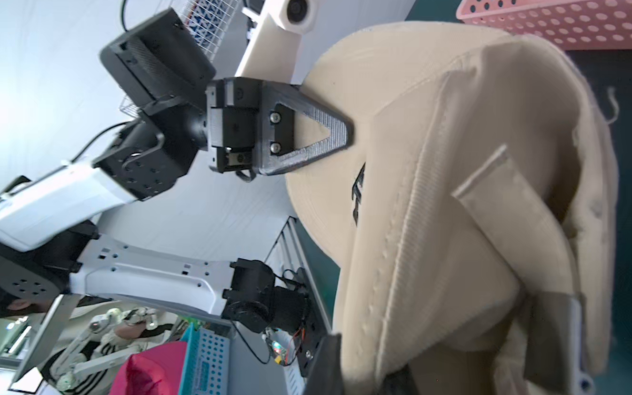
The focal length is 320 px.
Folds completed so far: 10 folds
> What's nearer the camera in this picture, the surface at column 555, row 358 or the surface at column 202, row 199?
surface at column 555, row 358
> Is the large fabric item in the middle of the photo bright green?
No, it's beige.
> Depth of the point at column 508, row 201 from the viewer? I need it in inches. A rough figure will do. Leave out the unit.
4
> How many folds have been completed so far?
10 folds have been completed so far.
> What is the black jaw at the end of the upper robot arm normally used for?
It is used for gripping and holding objects.
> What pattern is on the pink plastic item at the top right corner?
Rows of round dots
